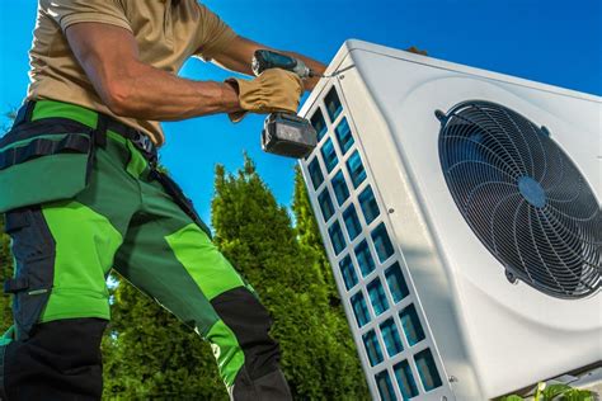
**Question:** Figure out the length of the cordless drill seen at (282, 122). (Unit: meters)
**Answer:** Lengthwise, the cordless drill seen at (282, 122) comes in at around 0.214 meters.

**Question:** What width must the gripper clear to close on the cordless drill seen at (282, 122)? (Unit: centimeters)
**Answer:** Measured across, the cordless drill seen at (282, 122) comes to 8.3 centimeters.

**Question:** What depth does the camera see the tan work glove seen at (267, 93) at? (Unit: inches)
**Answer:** From the viewpoint of this photo, the tan work glove seen at (267, 93) is 67.8 inches away.

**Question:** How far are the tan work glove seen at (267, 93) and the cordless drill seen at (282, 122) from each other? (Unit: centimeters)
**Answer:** Going straight from the tan work glove seen at (267, 93) to the cordless drill seen at (282, 122) covers 6.7 centimeters.

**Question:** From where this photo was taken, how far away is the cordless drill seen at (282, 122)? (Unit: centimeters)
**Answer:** Relative to the camera, the cordless drill seen at (282, 122) sits at a depth of 171.8 centimeters.

